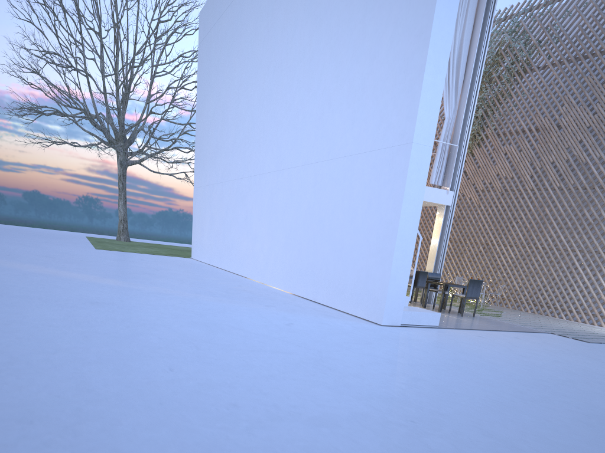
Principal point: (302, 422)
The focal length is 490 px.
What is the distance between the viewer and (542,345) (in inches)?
164

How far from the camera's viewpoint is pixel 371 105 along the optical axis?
4129 mm

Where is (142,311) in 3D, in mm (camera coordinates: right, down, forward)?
(-1153, -795, 3494)

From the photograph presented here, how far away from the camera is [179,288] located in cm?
504

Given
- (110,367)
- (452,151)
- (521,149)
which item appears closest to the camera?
(110,367)

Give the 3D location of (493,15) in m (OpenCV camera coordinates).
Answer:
(2.15, -4.59, 5.48)

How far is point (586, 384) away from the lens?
284 centimetres

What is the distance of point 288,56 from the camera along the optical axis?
561cm

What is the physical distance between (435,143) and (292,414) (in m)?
8.66

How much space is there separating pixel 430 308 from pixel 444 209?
1300 mm

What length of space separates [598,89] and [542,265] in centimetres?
214

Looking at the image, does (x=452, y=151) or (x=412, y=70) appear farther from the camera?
(x=452, y=151)

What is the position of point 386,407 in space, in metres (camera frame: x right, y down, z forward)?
(0.34, -0.06, 1.98)

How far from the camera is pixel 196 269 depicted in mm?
7815

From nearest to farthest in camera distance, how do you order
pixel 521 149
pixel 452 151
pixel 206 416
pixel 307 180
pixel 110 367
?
pixel 206 416 → pixel 110 367 → pixel 307 180 → pixel 452 151 → pixel 521 149

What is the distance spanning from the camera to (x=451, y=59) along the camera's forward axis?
5.56 metres

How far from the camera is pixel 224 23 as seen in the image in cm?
768

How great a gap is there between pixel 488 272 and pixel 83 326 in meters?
6.76

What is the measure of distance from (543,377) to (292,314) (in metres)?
2.13

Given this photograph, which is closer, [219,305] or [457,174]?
[219,305]

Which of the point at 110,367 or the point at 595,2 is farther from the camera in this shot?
the point at 595,2

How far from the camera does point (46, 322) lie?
276 centimetres

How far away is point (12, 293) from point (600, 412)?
387 cm
